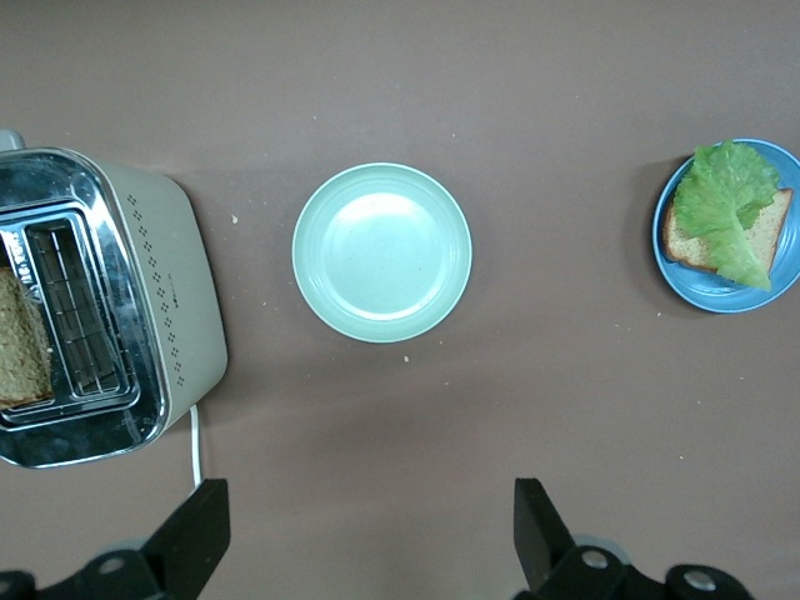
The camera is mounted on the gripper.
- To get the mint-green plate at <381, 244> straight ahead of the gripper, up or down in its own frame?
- Up.
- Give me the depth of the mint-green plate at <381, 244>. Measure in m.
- 0.553 metres.
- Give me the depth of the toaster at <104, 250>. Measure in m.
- 0.367 metres.
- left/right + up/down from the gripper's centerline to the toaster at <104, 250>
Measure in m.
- Left: 0.219 metres and up: 0.086 metres.
